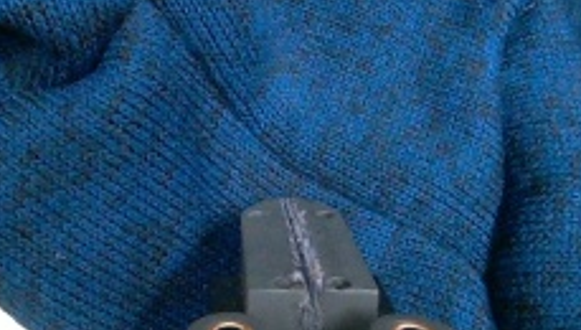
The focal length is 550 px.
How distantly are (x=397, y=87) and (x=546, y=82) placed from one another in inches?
1.34

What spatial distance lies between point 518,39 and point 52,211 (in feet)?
0.349

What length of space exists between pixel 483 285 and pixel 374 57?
0.166 feet

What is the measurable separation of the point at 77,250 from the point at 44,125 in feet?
0.073

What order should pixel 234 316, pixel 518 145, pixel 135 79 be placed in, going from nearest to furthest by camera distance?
pixel 234 316
pixel 135 79
pixel 518 145

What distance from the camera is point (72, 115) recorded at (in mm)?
92

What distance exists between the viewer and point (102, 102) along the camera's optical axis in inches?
3.63

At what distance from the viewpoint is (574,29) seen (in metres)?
0.140

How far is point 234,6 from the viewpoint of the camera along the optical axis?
10.3 cm

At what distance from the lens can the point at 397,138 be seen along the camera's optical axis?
0.362ft

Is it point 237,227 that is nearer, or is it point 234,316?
point 234,316

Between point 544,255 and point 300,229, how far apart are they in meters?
0.047

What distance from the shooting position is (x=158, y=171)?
0.309 feet

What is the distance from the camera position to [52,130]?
9.1 cm

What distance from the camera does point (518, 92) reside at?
0.124m

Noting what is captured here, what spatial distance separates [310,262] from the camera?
8.2 cm

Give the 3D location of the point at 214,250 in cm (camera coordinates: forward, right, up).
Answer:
(9.4, -1.3, -1.5)

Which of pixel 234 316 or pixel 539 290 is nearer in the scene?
pixel 234 316

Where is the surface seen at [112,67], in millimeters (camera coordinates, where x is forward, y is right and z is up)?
(96, -31, 17)

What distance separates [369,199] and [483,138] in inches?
1.17

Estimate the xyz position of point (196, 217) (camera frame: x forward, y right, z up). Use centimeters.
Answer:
(9.4, -1.6, -0.9)

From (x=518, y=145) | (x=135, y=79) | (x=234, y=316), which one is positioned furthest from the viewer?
(x=518, y=145)

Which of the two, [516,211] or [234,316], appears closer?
[234,316]
